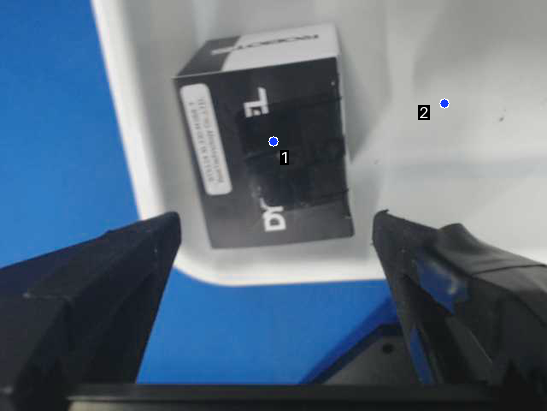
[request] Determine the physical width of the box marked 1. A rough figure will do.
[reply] 4 cm
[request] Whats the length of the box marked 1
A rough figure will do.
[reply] 7 cm
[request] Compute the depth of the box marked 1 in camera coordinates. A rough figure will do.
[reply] 16 cm
